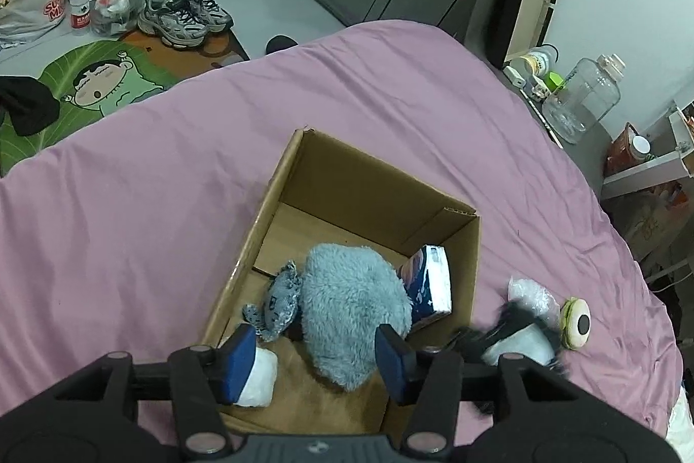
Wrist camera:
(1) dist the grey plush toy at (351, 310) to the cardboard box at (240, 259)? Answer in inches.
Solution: 3.1 in
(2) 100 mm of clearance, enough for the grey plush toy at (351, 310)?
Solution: yep
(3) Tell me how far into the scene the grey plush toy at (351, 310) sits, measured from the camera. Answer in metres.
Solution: 0.238 m
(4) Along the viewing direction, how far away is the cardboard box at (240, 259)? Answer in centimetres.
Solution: 20.8 cm
